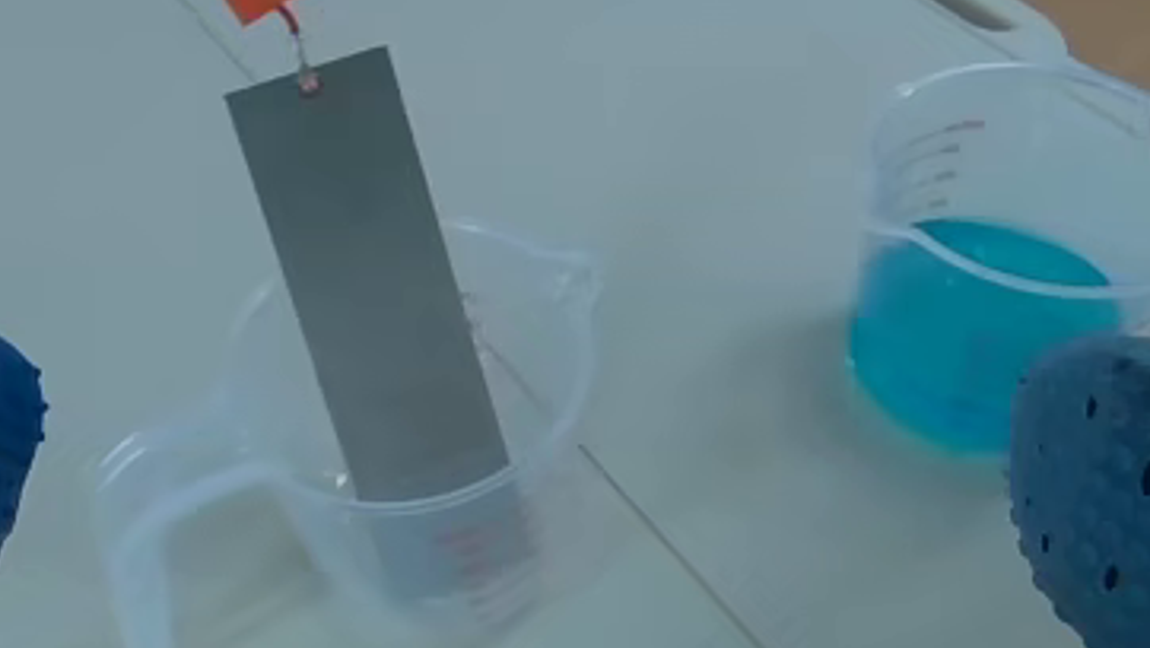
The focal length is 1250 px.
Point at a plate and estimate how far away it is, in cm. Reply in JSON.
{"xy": [366, 284], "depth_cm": 33.4}
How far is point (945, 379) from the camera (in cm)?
35.4
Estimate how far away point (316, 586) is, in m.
0.37
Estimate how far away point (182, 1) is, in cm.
56.1
